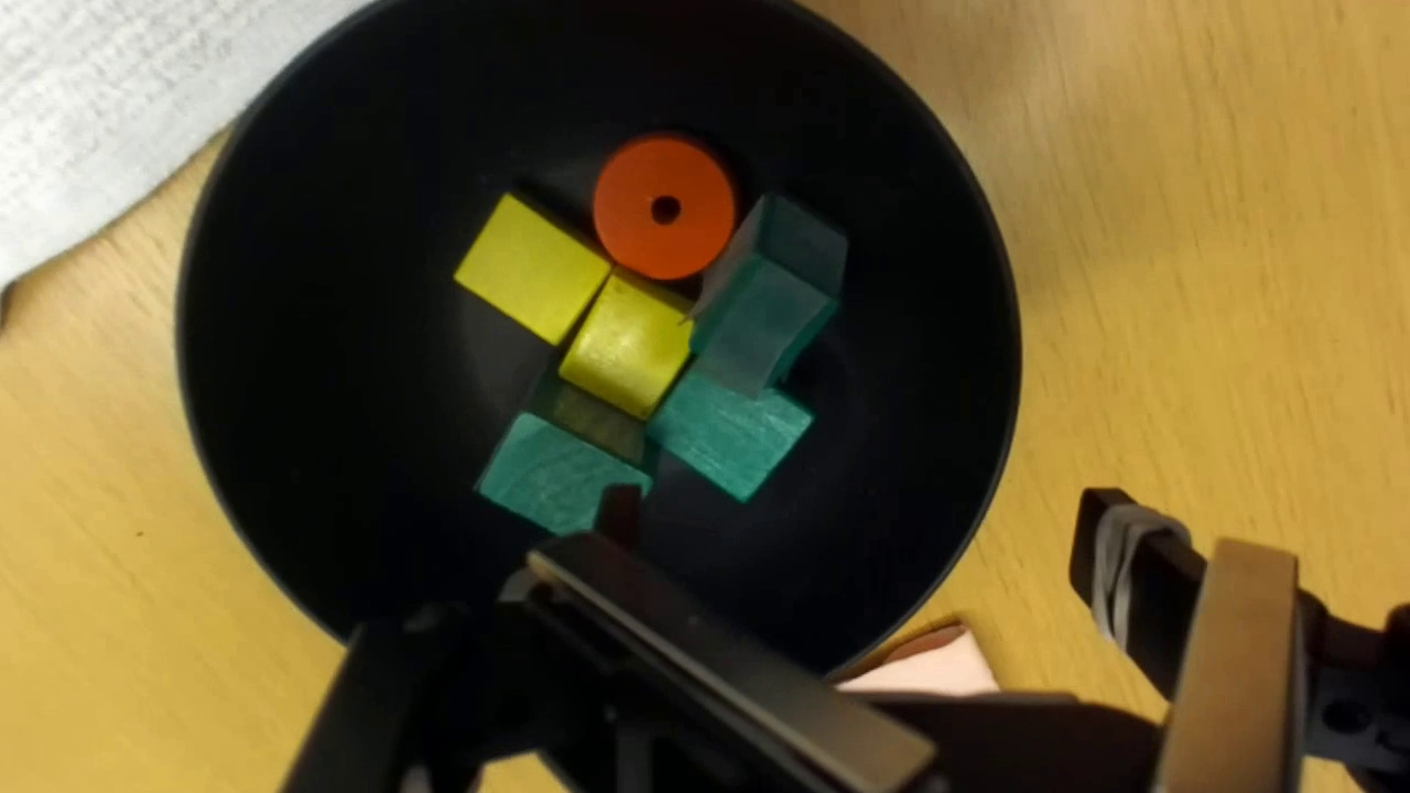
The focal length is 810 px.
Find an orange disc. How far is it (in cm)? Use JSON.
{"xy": [663, 199], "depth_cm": 20.0}
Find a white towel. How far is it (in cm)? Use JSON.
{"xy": [129, 73], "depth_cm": 20.0}
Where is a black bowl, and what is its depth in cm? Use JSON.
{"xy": [359, 372], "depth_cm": 20.0}
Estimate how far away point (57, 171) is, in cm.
21.0
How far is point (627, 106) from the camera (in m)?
0.189
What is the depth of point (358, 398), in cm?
20.0
